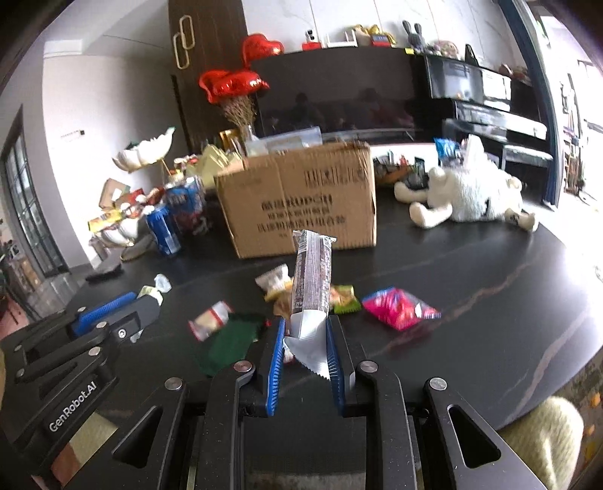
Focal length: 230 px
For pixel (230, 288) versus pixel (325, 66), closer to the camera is pixel (230, 288).
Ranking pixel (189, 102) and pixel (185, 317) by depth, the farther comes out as pixel (189, 102).
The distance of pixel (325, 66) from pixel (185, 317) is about 1750 mm.
